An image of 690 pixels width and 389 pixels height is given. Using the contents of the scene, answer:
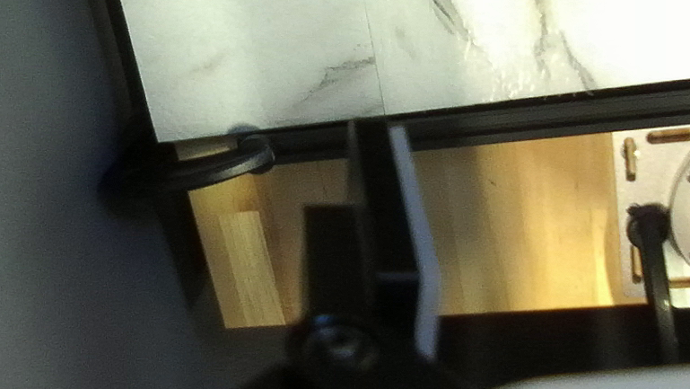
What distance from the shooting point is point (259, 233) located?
2.274 feet

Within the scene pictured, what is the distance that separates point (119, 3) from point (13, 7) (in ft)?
0.279

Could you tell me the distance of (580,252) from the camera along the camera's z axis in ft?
2.167

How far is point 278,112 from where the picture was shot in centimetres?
63.7

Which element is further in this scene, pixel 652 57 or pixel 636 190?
pixel 636 190

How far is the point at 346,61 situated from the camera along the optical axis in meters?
0.614

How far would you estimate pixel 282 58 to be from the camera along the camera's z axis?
61.9 centimetres

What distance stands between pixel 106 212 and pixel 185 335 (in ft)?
0.494

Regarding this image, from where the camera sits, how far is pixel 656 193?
2.070ft

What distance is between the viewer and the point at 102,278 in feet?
2.067

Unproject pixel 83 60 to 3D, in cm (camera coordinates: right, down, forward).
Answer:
(-17.1, -8.8, 62.2)

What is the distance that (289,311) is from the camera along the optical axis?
2.367 feet

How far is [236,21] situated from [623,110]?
0.243 m

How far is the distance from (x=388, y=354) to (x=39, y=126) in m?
0.503

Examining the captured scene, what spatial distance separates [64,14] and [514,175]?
306 millimetres

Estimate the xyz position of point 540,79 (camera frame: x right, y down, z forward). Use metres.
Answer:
(0.119, -0.071, 0.604)

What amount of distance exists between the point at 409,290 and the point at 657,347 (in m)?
0.594

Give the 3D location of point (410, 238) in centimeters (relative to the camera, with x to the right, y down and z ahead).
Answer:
(0.7, 0.5, 11.5)

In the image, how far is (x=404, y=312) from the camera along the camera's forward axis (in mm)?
109
